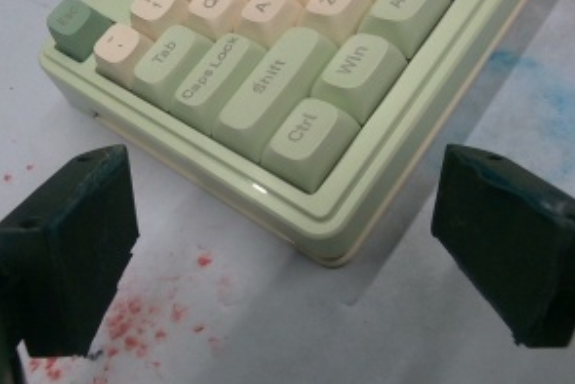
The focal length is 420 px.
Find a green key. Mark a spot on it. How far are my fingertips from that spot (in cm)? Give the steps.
Where the fingertips would meet: pixel (282, 181), depth: about 10.8 cm
Green key: pixel (78, 24), depth: about 14.8 cm
Ahead = object depth - fingertip depth = 14.8 - 10.8 = 4.0 cm
Right of the fingertips: about -7.0 cm
Down from the fingertips: about -5.7 cm
Straight-line distance = sqrt(ahead^2 + right^2 + down^2) = sqrt(4.0^2 + (-7.0)^2 + (-5.7)^2) = 9.9 cm
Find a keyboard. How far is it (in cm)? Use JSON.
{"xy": [281, 75], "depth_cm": 11.7}
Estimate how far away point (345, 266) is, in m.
0.119
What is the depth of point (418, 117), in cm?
11.0
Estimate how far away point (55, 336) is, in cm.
7.5
